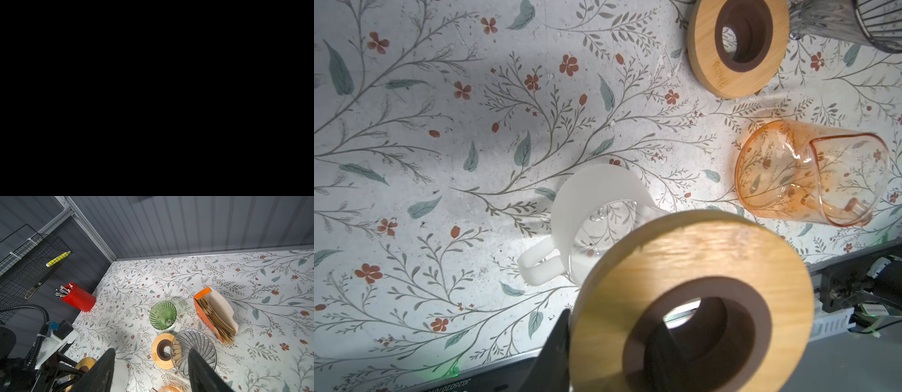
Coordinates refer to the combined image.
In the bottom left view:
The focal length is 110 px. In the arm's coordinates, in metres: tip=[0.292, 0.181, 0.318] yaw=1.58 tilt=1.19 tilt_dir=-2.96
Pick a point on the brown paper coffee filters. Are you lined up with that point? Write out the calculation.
Brown paper coffee filters: at (213, 321)
Going straight down, the gripper lands at: (193, 376)
Offset right in the picture ≈ 0.089 m
Offset up in the picture ≈ 0.105 m
Picture right, in the arm's axes = (cos(yaw), sin(yaw)) = (cos(1.58), sin(1.58)) = (-0.009, 1.000)
Picture up, in the arm's axes = (-sin(yaw), cos(yaw)) = (-1.000, -0.009)
Move = offset right × picture right + offset up × picture up = 0.089 × (-0.009, 1.000) + 0.105 × (-1.000, -0.009) = (-0.106, 0.088) m
Goal = tip + move = (0.292, 0.181) + (-0.106, 0.088) = (0.186, 0.269) m
Distance to move = √((-0.106)² + 0.088²) = 0.138 m
Lined up (within 0.02 m)? 0.138 ≥ 0.02, so no
